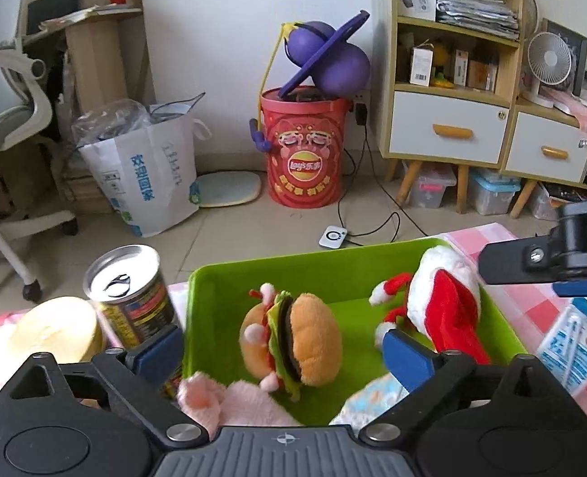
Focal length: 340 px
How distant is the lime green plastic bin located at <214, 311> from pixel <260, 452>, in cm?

25.2

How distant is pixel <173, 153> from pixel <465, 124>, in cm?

83.9

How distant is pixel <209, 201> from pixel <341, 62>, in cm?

60.6

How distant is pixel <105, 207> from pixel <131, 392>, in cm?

116.7

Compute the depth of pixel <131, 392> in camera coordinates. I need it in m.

0.069

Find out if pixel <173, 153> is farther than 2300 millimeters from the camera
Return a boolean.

False

